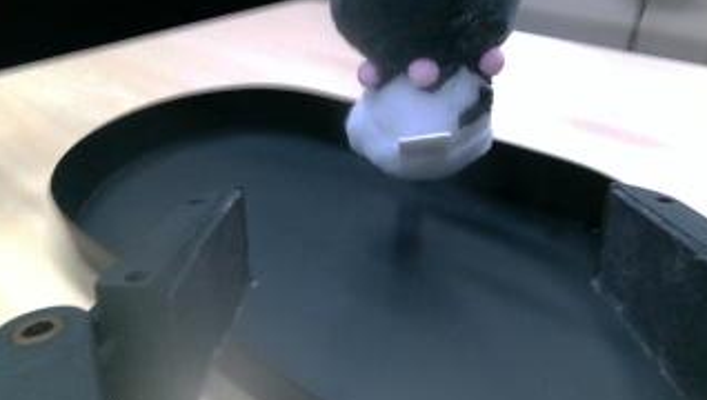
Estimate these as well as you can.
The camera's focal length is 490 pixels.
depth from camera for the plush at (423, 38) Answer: 16.5 centimeters
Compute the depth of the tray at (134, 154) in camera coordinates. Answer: 28.6 centimeters
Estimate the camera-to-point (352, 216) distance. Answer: 23.8 centimeters
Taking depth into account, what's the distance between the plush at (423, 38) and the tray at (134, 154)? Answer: 19.6 centimeters
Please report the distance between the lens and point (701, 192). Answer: 24.7 centimeters
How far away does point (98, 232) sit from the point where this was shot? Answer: 23.7 centimeters
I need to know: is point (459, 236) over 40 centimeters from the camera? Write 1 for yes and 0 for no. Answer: 0
